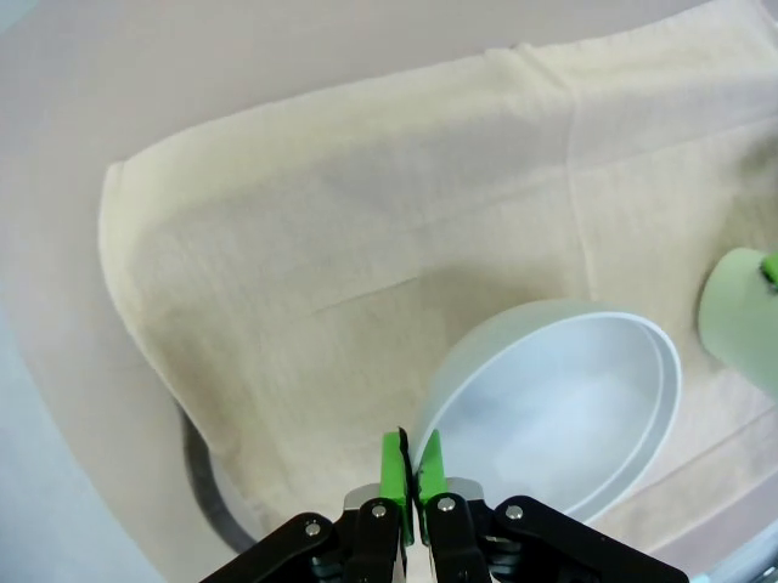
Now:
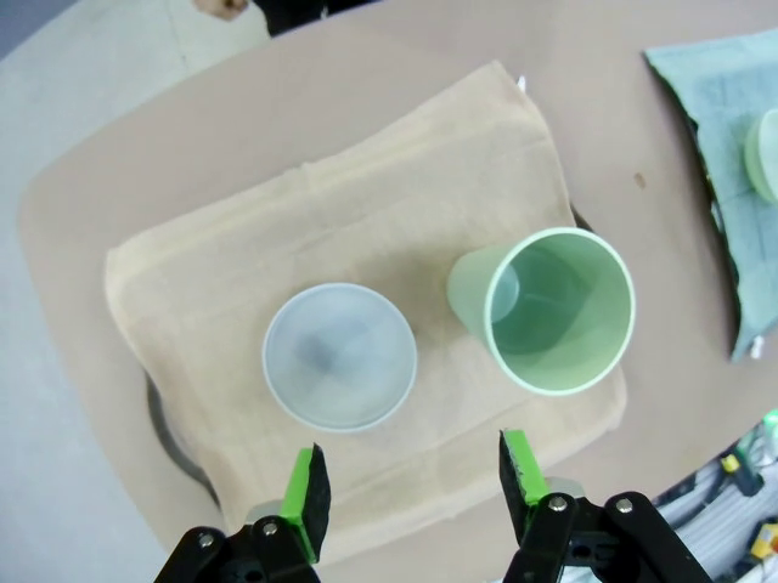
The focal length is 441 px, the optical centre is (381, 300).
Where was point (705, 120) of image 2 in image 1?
out of view
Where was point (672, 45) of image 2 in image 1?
out of view
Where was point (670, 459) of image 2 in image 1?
out of view
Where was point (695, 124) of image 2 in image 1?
out of view
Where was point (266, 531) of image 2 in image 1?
on the gripper
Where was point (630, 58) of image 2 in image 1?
out of view
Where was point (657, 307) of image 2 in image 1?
out of view
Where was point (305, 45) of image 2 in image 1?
out of view
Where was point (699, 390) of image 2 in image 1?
out of view
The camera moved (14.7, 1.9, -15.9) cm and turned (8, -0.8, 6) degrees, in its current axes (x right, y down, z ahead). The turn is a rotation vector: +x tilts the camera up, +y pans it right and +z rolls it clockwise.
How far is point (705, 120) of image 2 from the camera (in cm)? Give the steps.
Match in image 1: out of view, so can't triangulate
Depth by eye ≈ 37.6 cm
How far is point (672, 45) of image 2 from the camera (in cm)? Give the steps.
Match in image 1: out of view, so can't triangulate
Depth by eye ≈ 40.1 cm
